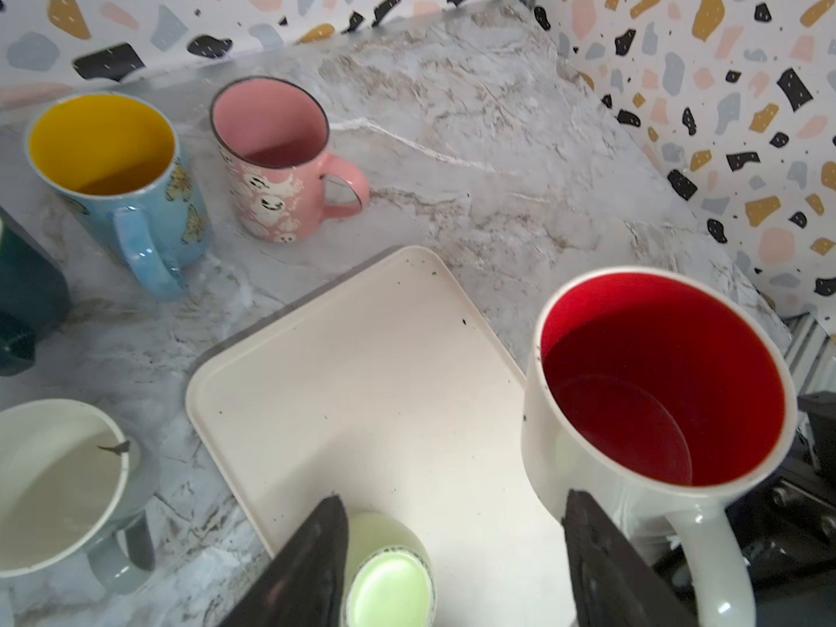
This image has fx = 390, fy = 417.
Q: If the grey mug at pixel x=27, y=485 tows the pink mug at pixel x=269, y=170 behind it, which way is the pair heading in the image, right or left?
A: Left
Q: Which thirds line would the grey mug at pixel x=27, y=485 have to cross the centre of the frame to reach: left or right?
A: Right
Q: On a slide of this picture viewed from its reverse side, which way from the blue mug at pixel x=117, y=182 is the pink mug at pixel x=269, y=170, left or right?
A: Left
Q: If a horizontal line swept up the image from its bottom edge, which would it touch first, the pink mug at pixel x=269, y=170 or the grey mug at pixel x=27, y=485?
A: The grey mug
